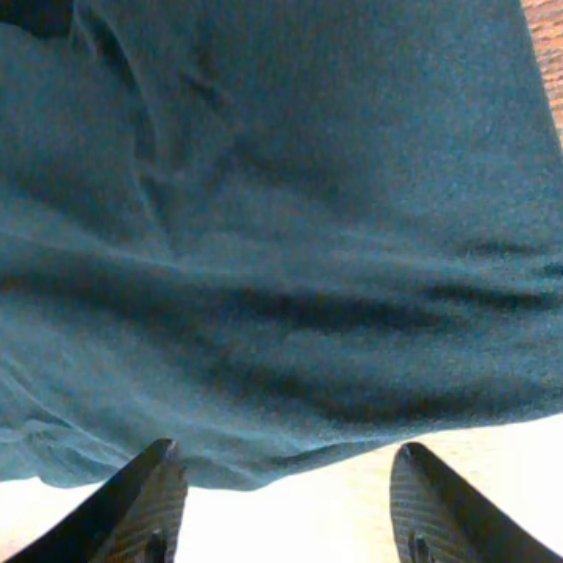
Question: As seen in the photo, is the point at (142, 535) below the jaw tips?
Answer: yes

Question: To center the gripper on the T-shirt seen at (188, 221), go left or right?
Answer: left

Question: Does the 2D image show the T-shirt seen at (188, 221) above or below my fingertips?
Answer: above

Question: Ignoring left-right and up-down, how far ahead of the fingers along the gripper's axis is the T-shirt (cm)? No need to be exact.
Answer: 9

